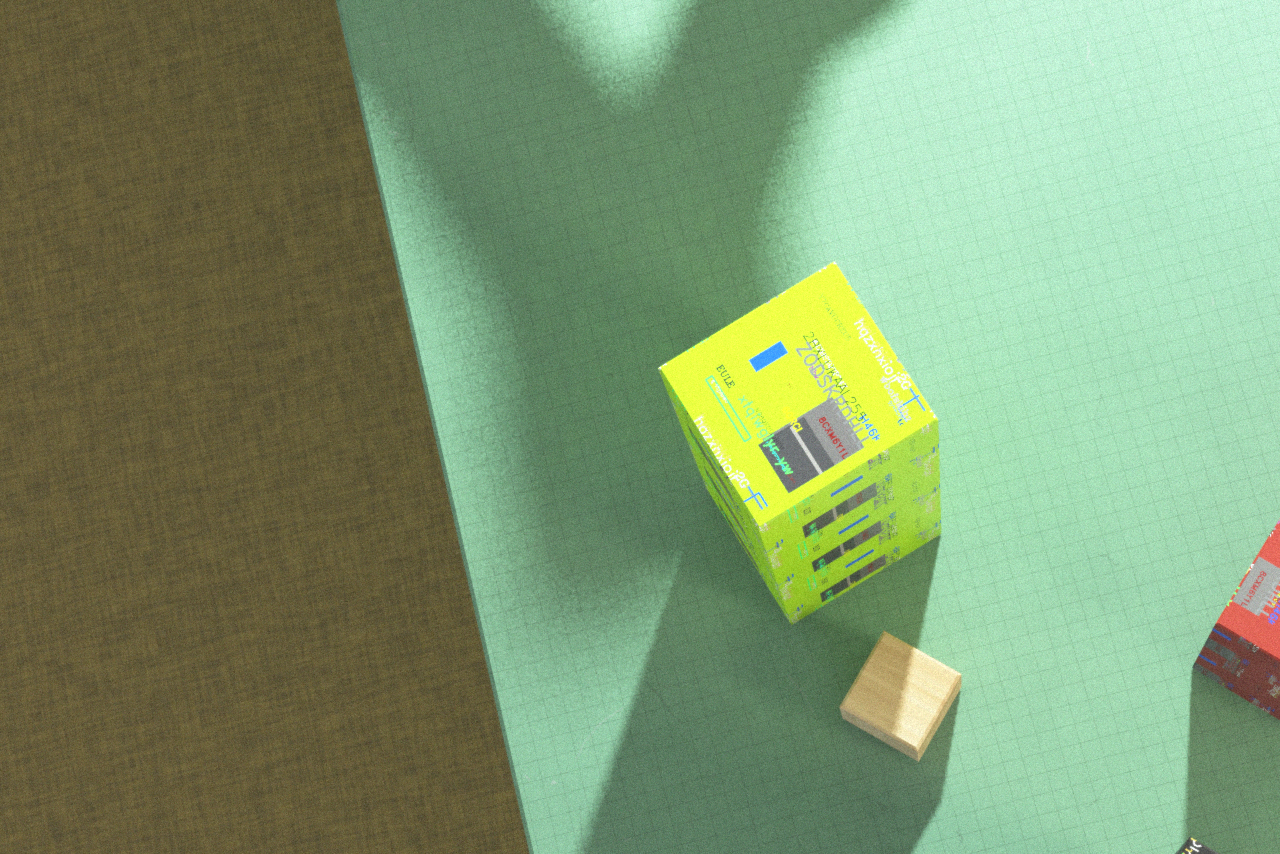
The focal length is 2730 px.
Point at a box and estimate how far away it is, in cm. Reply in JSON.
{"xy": [811, 441], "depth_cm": 95.1}
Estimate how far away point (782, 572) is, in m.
1.031
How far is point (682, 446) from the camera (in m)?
1.159
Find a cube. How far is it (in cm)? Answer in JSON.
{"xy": [901, 696], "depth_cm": 108.7}
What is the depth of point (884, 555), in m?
1.111
